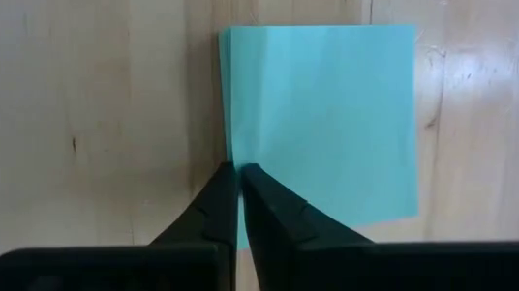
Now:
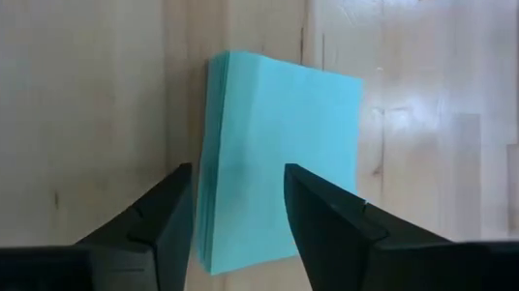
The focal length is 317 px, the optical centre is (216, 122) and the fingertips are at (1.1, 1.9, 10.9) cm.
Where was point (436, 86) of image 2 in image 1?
[515, 22]
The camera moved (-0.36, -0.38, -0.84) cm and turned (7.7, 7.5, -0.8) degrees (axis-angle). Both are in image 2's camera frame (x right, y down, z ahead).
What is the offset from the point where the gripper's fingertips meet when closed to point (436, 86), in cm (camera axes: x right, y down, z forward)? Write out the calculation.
In image 1: (515, 22)
Lens distortion: small
Corrected for the turn = (515, 22) rotated by (-7.7, -7.5, 0.8) degrees = (439, 78)
Shift in y = 78 - 86 = -8 px, too small to triangulate
Estimated depth ≈ 17.9 cm
Right of the camera ≈ 12.6 cm
Down from the camera ≈ -2.0 cm
From the fingertips = (right, down, depth) - fingertips = (12.6, -2.0, 17.9) - (1.1, 1.9, 10.9) = (11.5, -3.9, 7.0) cm
Between the fingers? no
